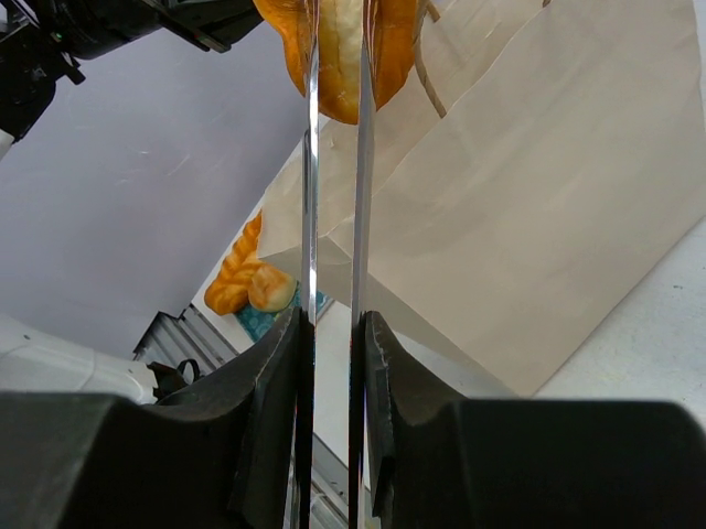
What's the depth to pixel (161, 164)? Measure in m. 0.778 meters
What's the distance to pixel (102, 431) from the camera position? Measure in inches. 1.3 inches
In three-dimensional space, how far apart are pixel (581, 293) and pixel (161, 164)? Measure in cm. 71.2 centimeters
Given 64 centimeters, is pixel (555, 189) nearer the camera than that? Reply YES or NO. YES
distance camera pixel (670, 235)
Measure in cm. 40.0 centimeters
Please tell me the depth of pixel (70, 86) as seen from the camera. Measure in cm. 65.2 centimeters
